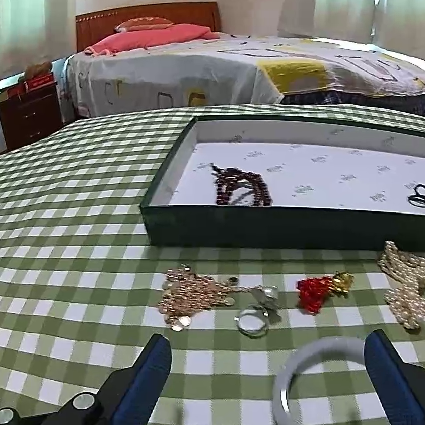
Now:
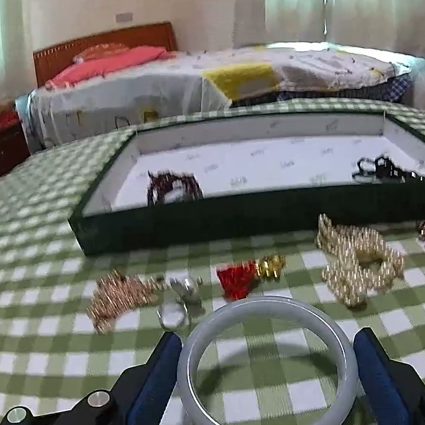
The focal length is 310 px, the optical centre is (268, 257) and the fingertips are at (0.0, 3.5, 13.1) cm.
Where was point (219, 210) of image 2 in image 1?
[294, 221]
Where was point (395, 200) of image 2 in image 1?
out of view
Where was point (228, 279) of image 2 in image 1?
[307, 292]
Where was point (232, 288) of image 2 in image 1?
[309, 300]
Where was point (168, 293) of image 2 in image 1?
[246, 298]
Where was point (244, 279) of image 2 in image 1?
[320, 294]
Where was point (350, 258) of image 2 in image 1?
[412, 286]
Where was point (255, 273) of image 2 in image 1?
[328, 288]
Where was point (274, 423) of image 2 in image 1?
out of view
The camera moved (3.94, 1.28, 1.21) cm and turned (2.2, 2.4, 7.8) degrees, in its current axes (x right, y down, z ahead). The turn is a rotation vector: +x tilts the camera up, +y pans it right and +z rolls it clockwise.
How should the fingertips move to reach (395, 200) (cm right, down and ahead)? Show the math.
In image 1: out of view, so can't triangulate
Estimated depth ≈ 20.6 cm
Right of the camera ≈ 9.1 cm
Down from the camera ≈ -4.1 cm
From the fingertips = (right, down, depth) − fingertips = (9.1, -4.1, 20.6) − (0.0, 3.5, 13.1) = (9.1, -7.6, 7.5) cm
Would the fingertips close on that exact spot? no
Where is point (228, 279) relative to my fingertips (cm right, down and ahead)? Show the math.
In image 1: (307, 292)
Lens distortion: small
Corrected for the turn = (307, 292) rotated by (-2.2, -2.4, -7.8) degrees = (299, 299)
Parallax in x = 299 − 228 = 71 px
Pixels from centre = 299 − 268 = 31 px
Depth = (focal length × move right − pixels from centre × move ahead) ÷ parallax = (310 × 3.94 − 31 × 1.21) ÷ 71 = (1221.4 − 37.51) ÷ 71 = 1183.89 ÷ 71 = 16.7 cm
Right of the camera = (x − centre x) × depth ÷ focal length = (228 − 268) × 16.7 ÷ 310 = -2.2 cm
Down from the camera = (y − centre y) × depth ÷ focal length = (279 − 257) × 16.7 ÷ 310 = 1.2 cm
From the fingertips = (right, down, depth) − fingertips = (-2.2, 1.2, 16.7) − (0.0, 3.5, 13.1) = (-2.2, -2.3, 3.6) cm
Would the fingertips close on that exact spot? no
